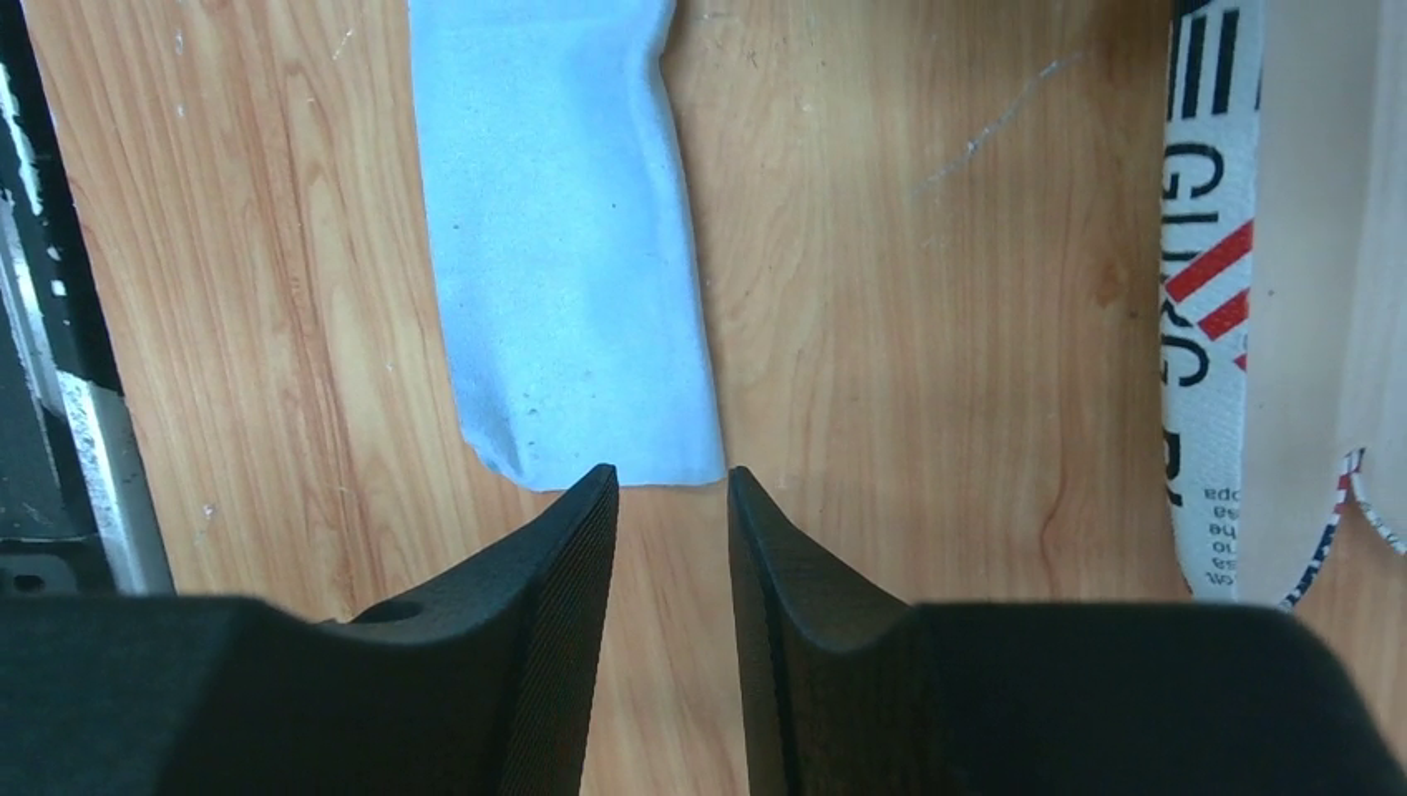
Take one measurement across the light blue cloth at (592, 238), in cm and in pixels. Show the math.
True size: about 6.5 cm
Opposite edges: (432, 256), (691, 227)
Apparent size = sqrt((691 - 432)^2 + (256 - 227)^2) = 261 px
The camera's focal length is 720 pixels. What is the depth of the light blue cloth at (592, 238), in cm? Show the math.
Depth = focal length * true size / apparent size = 720 * 6.5 / 261 = 17.9 cm
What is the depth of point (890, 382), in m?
0.167
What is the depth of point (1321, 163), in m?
0.131
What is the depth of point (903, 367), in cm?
16.6
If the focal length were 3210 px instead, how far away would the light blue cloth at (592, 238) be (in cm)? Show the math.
Depth = focal length * true size / apparent size = 3210 * 6.5 / 261 = 79.9 cm
